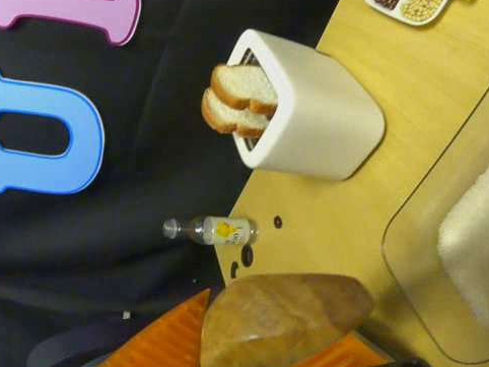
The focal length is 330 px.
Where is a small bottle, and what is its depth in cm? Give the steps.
Location: (213, 229)
Edges: (162, 230), (257, 230)
Size in pixels = 257 − 162 = 95 px
True size ≈ 18.3 cm
Depth = focal length × true size / size in pixels = 330 × 18.3 / 95 = 63.6 cm
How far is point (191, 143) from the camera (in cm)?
68.4
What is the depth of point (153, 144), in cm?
66.0
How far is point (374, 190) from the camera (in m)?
0.402
